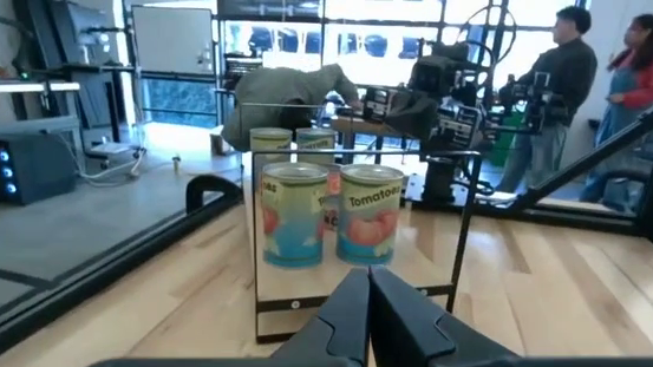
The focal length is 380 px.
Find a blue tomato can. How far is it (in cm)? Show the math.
Position in the image: (294, 181)
Endpoints: (262, 215), (322, 215)
Apparent size = 322 - 262 = 60 px
True size: about 6.1 cm
Depth = focal length * true size / apparent size = 380 * 6.1 / 60 = 38.6 cm
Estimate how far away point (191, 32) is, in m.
3.98
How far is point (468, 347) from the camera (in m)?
0.06
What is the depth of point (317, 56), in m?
3.74
